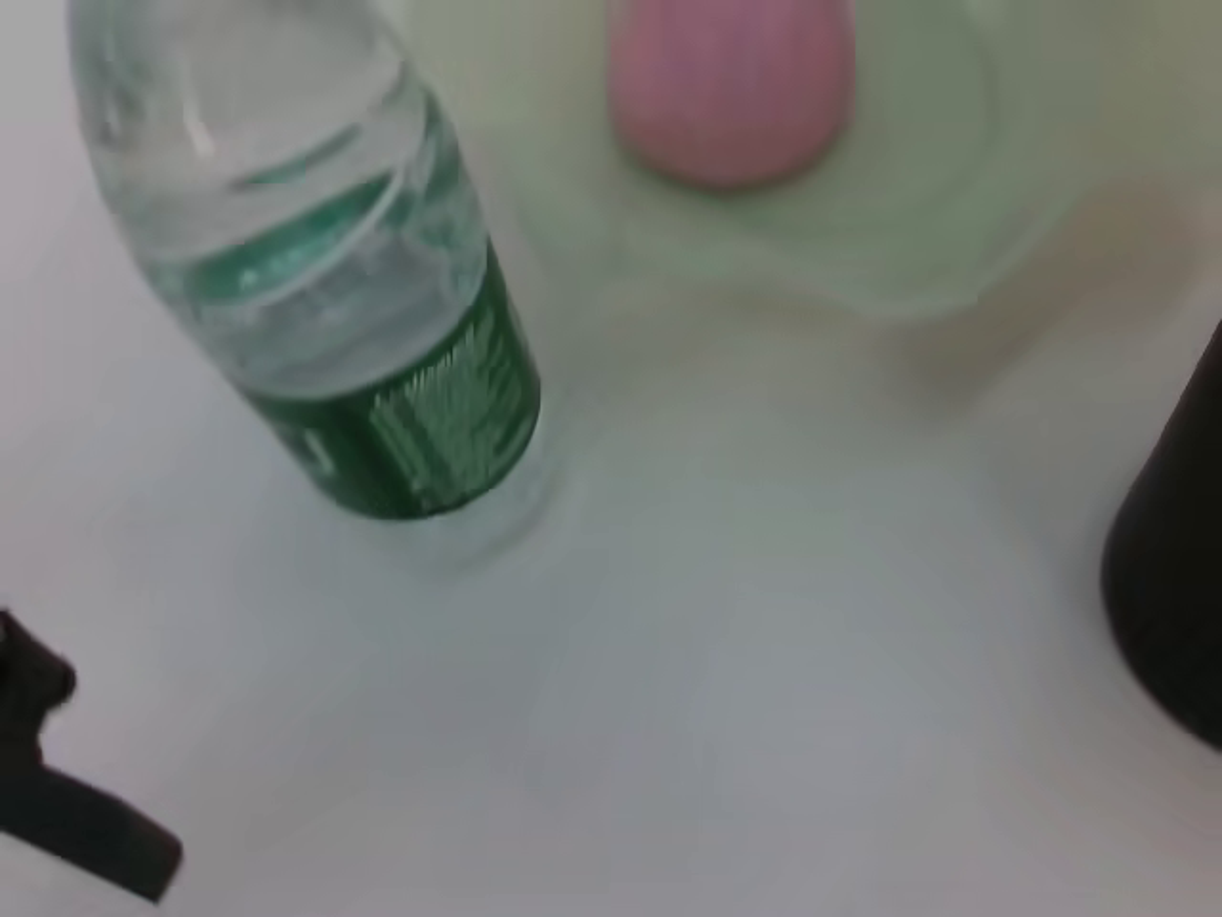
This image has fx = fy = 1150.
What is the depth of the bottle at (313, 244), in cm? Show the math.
Physical span ≈ 5.7 cm
Opposite edges: (160, 297), (474, 190)
Span in pixels = √((474 − 160)² + (297 − 190)²) = 332 px
Depth = focal length × physical span ÷ span in pixels = 1150 × 5.7 ÷ 332 = 19.7 cm
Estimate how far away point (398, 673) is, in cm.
26.8
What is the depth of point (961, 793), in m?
0.238
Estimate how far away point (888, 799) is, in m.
0.240
